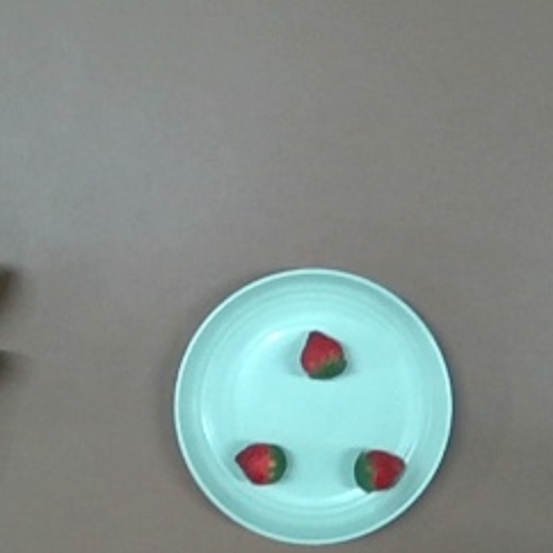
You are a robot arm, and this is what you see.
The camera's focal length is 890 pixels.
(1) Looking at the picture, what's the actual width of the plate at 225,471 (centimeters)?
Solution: About 20.2 centimeters.
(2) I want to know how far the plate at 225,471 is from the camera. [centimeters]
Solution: 65.5 centimeters or so.
